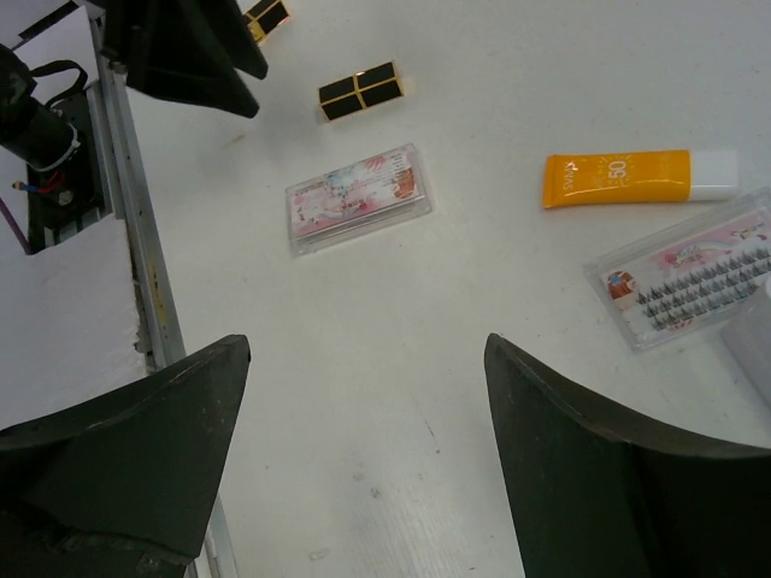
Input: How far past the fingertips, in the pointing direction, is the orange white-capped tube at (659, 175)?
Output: 16.9 cm
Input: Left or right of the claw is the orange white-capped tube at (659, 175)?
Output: right
